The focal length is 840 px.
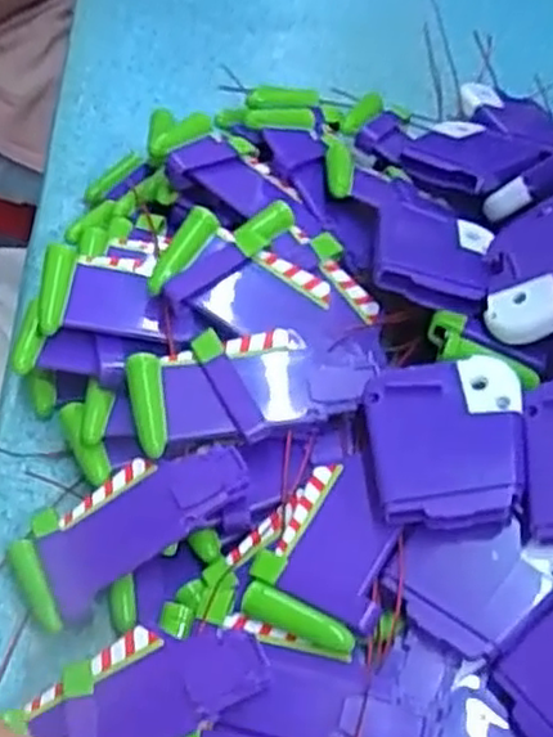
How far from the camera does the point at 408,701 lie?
10.02 inches

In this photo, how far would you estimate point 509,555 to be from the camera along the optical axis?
0.270 m

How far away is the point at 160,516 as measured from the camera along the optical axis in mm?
290

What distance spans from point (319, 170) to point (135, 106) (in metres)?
0.146

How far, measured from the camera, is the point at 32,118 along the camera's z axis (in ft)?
2.485

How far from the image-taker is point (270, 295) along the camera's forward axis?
0.331 meters

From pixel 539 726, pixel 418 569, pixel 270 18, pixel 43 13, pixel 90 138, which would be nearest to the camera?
pixel 539 726

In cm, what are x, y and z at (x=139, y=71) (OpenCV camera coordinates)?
(-7.8, -16.4, 50.5)

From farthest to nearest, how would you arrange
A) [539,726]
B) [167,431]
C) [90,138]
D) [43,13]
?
[43,13] → [90,138] → [167,431] → [539,726]

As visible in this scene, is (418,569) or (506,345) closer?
(418,569)

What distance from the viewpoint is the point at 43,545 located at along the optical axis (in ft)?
0.974

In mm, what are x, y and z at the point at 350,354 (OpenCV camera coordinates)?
(28, -4, 322)

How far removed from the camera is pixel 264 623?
0.874 ft

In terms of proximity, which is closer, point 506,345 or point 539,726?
point 539,726

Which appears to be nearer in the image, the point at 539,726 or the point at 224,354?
the point at 539,726

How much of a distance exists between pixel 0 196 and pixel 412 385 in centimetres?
65.6

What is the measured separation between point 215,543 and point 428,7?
373 mm

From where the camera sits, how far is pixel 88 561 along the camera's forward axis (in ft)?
0.956

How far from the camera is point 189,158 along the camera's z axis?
368 mm

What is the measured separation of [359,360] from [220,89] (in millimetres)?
241

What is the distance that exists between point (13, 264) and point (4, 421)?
0.585 metres

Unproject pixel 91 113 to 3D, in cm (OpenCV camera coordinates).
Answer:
(-10.1, -13.6, 48.5)

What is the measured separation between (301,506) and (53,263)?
13.6 cm
